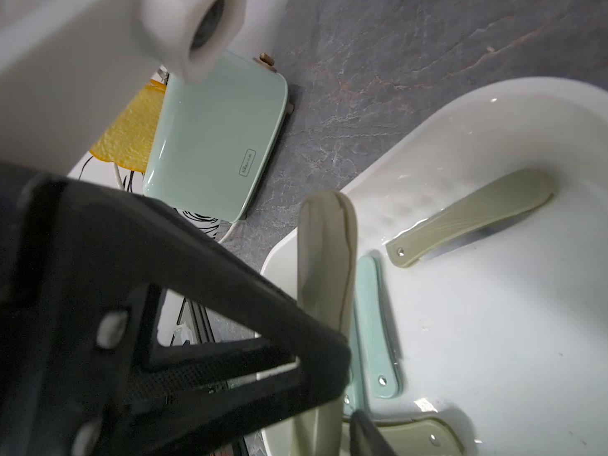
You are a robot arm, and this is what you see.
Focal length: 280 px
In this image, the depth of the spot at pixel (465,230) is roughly 179 mm.
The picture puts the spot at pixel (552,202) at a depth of 158 mm.
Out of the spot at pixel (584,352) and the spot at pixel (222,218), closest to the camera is the spot at pixel (584,352).
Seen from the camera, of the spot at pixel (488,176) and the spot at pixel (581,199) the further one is the spot at pixel (488,176).
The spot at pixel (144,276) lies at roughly 52 mm from the camera.
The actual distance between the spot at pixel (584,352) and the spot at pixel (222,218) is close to 403 mm.
